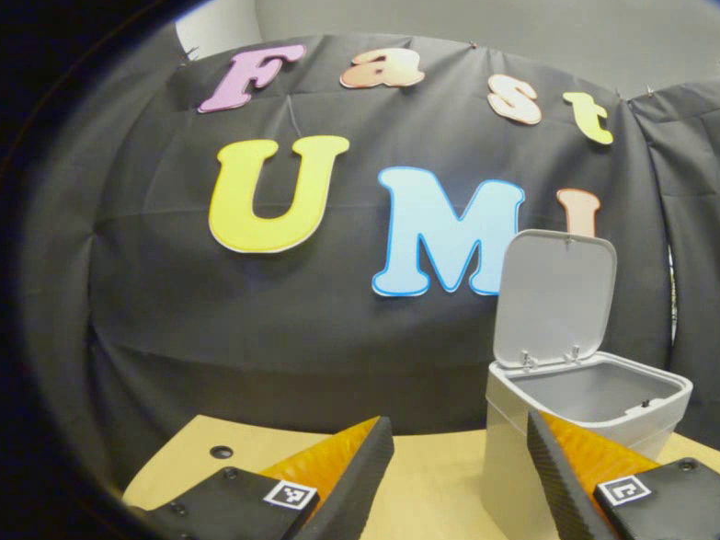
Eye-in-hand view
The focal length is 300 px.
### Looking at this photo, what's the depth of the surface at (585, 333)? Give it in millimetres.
347 millimetres

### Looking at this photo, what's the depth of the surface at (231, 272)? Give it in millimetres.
635 millimetres

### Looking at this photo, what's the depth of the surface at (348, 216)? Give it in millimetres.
656 millimetres

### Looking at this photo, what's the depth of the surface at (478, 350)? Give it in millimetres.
618 millimetres

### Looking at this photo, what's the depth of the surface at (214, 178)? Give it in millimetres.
653 millimetres

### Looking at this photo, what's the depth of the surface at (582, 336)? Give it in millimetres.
348 millimetres

